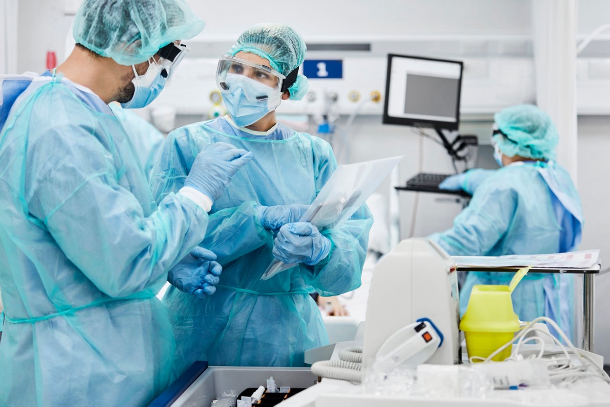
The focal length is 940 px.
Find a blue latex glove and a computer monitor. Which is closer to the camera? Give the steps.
Blue latex glove: pixel (216, 168), depth ≈ 262.6 cm
Computer monitor: pixel (422, 92), depth ≈ 451.1 cm
Comparison: 262.6 < 451.1
Closer to the camera: blue latex glove
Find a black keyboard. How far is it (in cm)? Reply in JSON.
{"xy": [429, 184], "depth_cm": 443.4}
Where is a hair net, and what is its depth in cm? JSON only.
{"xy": [276, 50], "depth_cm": 286.3}
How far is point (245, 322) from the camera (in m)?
2.83
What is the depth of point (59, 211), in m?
2.40
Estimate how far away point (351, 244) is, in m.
2.88
